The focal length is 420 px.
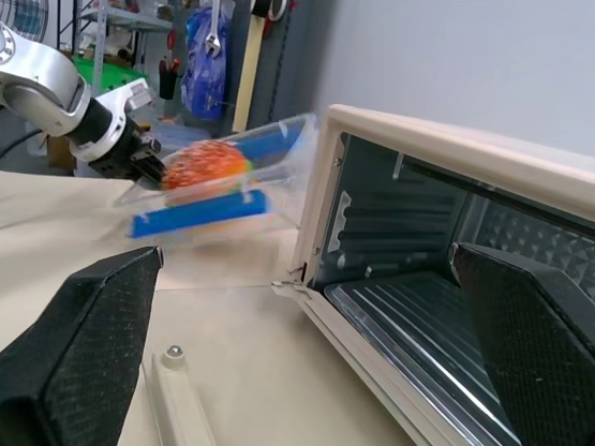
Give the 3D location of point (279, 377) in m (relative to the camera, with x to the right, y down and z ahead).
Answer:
(-0.014, 0.120, 0.327)

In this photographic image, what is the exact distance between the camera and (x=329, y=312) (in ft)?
1.162

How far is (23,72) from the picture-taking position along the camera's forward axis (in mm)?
342

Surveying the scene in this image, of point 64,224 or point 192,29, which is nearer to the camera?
point 64,224

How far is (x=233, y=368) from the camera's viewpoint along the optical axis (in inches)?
13.05

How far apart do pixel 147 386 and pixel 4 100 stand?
0.275 metres

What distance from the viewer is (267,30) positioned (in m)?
1.053

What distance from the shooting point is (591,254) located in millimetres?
359

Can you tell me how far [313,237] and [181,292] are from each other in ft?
0.532

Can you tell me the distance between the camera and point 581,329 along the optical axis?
2.48 inches

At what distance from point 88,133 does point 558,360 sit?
1.448 feet

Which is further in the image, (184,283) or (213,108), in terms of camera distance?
(213,108)

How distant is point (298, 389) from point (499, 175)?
8.08 inches

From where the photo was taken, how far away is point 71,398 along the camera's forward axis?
0.059m

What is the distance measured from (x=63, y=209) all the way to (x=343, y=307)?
1.219ft

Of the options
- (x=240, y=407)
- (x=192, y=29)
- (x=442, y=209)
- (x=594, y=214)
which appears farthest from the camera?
(x=192, y=29)

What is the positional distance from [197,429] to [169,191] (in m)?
0.246

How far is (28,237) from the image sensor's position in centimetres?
42.9

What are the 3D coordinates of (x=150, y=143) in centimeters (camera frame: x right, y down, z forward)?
(-16.4, -8.9, 46.8)

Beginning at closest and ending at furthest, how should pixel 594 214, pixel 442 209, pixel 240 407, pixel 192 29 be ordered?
pixel 594 214, pixel 240 407, pixel 442 209, pixel 192 29

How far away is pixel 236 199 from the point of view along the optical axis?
1.335ft

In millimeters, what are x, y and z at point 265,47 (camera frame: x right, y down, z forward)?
(-82, -443, 1068)

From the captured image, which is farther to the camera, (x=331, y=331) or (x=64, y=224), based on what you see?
(x=64, y=224)
